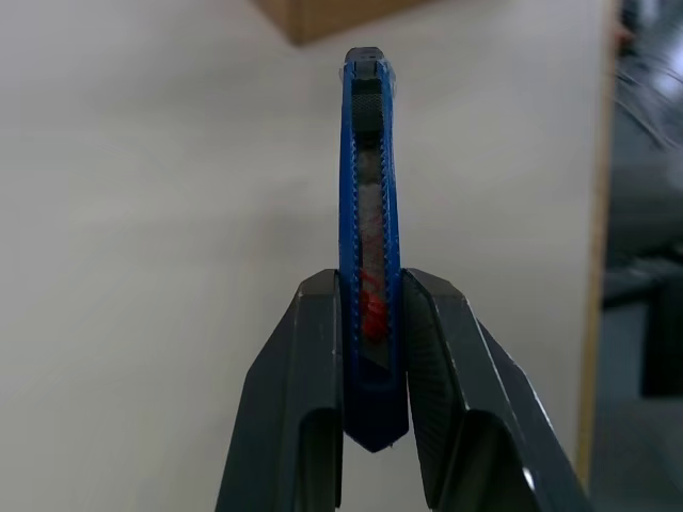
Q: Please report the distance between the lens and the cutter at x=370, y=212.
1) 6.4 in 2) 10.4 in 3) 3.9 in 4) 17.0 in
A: 3)
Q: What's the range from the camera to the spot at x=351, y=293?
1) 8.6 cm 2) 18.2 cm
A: 1)
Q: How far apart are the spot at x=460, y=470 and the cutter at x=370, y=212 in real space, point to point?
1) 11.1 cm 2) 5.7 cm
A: 2)
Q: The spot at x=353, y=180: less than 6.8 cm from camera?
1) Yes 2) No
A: 2)
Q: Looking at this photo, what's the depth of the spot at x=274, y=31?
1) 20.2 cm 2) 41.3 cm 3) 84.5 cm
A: 1)
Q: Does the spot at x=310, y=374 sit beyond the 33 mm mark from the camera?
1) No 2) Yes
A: 2)
